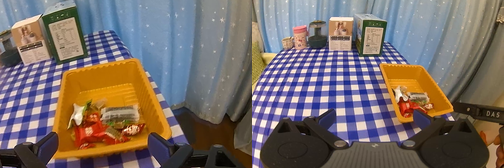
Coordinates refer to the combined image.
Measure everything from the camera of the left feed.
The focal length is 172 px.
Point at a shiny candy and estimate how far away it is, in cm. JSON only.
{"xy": [133, 129], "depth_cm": 33.9}
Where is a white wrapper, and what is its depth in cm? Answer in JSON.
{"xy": [77, 115], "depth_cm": 36.8}
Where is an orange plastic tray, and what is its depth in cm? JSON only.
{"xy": [151, 93], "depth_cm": 34.6}
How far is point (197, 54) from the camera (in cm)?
91.1
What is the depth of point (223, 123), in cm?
110.9
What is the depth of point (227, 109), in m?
1.094
